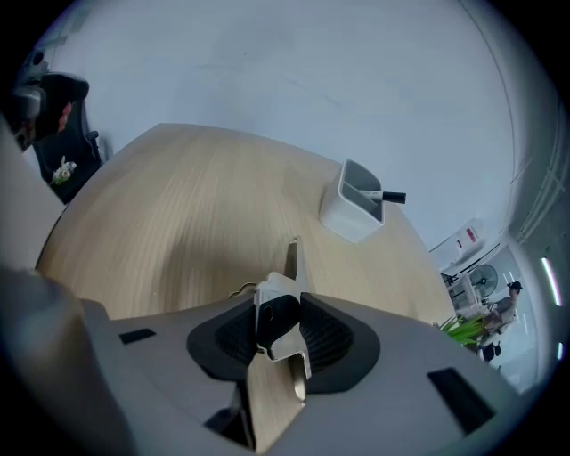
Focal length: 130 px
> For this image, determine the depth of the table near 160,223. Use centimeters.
12.4
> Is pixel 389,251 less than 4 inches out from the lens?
no
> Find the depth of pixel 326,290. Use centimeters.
15.2
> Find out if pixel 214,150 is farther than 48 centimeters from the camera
no
